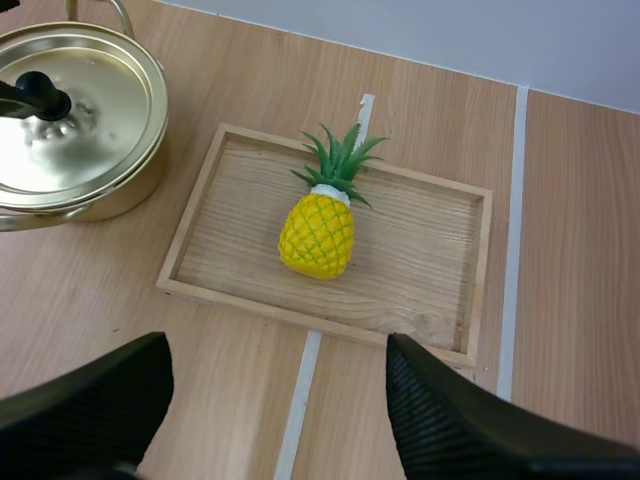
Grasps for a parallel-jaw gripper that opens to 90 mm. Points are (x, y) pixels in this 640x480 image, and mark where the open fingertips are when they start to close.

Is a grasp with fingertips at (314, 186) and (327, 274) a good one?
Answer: No

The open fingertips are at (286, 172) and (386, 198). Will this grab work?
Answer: Yes

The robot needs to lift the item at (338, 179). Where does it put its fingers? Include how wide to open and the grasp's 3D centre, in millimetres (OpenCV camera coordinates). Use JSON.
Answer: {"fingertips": [[286, 198], [378, 218]], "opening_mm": 78, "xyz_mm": [8, -30, 324]}

